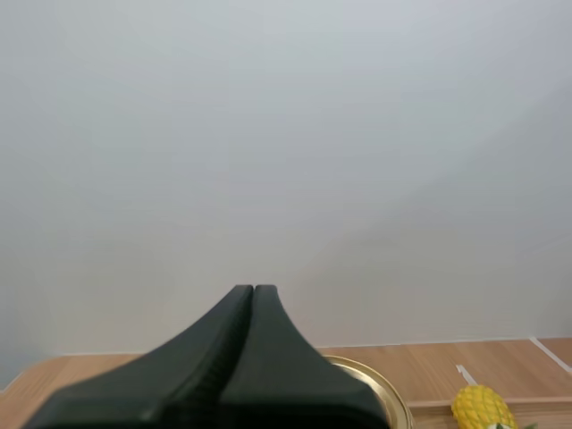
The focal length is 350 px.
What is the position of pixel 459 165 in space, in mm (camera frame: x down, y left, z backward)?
(-71, -248, -512)

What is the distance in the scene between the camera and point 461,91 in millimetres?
481

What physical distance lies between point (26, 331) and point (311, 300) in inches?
17.79

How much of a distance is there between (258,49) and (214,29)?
61 mm

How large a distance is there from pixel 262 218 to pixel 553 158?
0.45 meters

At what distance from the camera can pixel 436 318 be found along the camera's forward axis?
1.911ft

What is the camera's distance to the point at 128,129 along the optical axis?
46.7 cm

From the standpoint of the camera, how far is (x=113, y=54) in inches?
17.24

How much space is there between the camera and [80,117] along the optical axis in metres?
0.46

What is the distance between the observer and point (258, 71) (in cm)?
45.6

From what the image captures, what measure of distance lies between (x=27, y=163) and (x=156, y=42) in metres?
0.24

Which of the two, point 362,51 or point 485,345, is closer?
point 362,51

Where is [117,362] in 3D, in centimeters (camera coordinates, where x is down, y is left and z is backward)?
(23.5, 27.5, -54.2)

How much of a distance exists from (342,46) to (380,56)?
0.05m

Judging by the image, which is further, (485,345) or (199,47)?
(485,345)

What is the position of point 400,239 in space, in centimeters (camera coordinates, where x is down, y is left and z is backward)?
(4.0, -16.8, -53.9)

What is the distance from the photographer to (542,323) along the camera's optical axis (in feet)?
1.97

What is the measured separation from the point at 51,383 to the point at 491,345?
696 millimetres

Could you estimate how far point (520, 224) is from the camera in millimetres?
545

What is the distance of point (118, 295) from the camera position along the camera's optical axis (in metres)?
0.54
